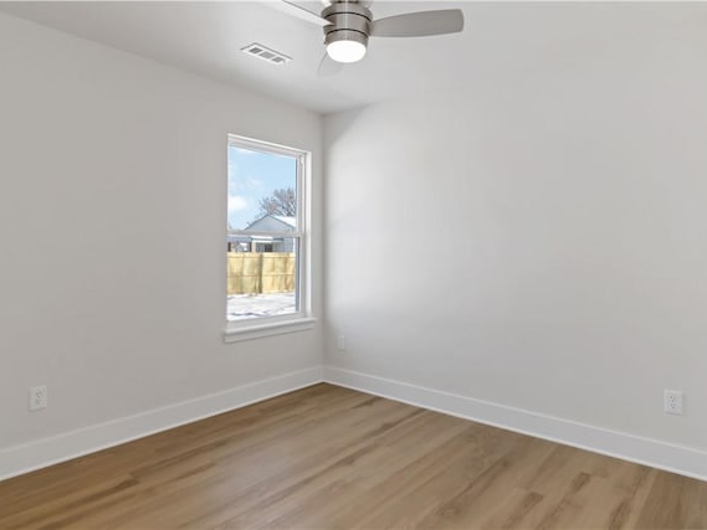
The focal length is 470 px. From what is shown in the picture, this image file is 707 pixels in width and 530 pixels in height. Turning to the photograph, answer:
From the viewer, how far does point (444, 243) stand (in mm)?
3746

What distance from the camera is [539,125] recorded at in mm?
3261

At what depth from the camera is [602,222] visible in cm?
302

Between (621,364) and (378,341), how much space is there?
188 centimetres

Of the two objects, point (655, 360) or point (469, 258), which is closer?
point (655, 360)

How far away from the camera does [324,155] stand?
14.8ft

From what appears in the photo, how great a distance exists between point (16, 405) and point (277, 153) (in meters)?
2.67

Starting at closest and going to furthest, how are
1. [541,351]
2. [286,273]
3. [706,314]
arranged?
[706,314]
[541,351]
[286,273]

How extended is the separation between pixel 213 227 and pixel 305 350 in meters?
1.47

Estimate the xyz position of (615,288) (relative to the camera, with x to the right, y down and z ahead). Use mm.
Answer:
(1631, 147, 2981)

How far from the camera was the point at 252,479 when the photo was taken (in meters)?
2.60

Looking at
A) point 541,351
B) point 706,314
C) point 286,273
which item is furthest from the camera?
point 286,273

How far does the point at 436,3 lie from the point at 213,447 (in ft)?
9.52

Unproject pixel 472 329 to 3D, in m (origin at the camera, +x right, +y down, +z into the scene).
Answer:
(0.90, 0.49, 3.60)

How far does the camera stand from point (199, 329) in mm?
3522

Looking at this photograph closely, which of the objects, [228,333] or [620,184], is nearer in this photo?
[620,184]

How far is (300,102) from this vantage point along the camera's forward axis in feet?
13.4

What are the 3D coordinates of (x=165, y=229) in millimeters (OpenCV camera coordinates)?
(-1320, -253, 3300)

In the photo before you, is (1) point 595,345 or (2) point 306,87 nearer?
(1) point 595,345

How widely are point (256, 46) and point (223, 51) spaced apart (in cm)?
25

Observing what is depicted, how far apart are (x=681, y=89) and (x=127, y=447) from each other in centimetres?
398

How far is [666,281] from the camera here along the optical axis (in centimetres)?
281

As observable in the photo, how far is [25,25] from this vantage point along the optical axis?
104 inches
